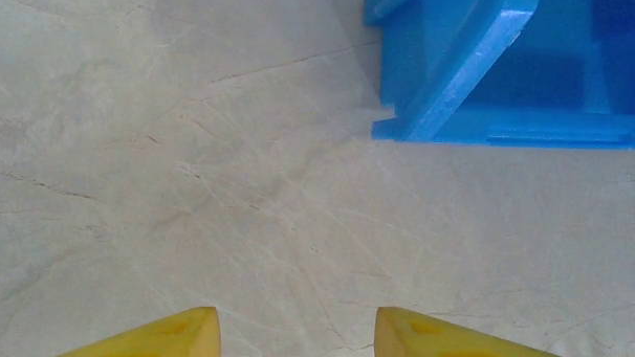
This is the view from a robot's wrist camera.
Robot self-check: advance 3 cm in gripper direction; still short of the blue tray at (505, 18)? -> yes
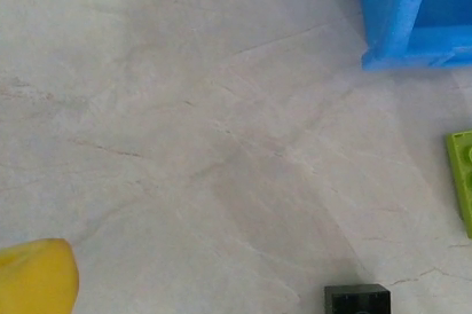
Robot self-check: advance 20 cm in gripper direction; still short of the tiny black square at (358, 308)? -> no
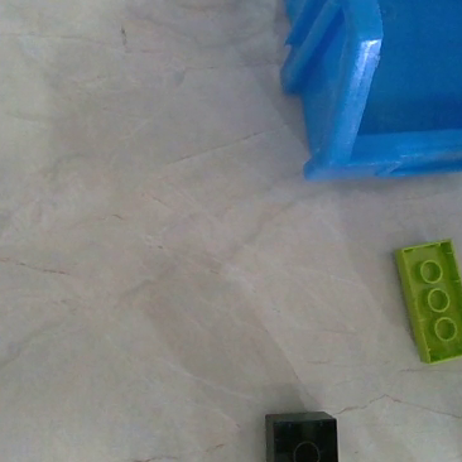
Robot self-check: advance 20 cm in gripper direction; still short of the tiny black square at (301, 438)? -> no
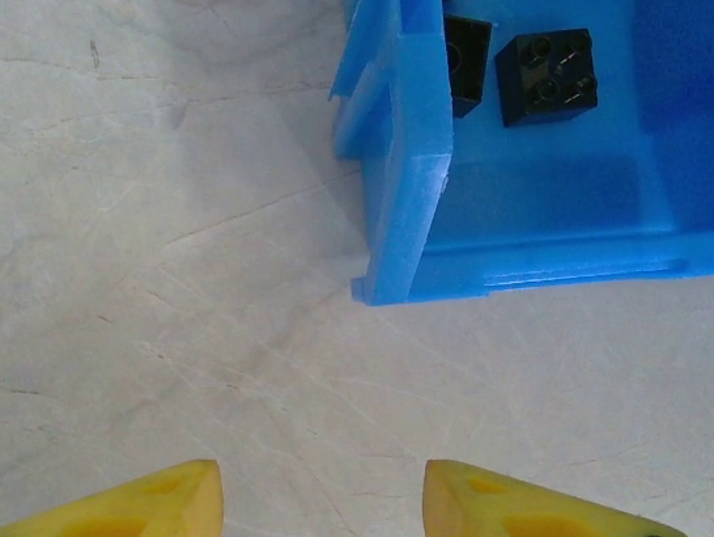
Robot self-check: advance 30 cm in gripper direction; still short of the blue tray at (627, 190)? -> no
